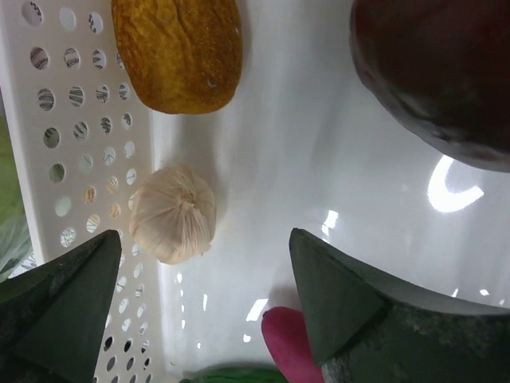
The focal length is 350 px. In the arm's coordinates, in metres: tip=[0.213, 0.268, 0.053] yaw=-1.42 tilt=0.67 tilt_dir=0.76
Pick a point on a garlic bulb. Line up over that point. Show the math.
Garlic bulb: at (172, 213)
Spot straight below the gripper: (240, 203)
Error right in the picture ≈ -0.022 m
Error up in the picture ≈ 0.004 m
Picture right, in the arm's axes = (cos(yaw), sin(yaw)) = (cos(-1.42), sin(-1.42)) = (0.150, -0.989)
Picture up, in the arm's axes = (-sin(yaw), cos(yaw)) = (0.989, 0.150)
Move = error right × picture right + error up × picture up = -0.022 × (0.150, -0.989) + 0.004 × (0.989, 0.150) = (0.001, 0.022) m
Goal = tip + move = (0.213, 0.268) + (0.001, 0.022) = (0.214, 0.290) m
Length of the move = √(0.001² + 0.022²) = 0.022 m
Lined up to begin with (within 0.02 m)? 0.022 ≥ 0.02, so no
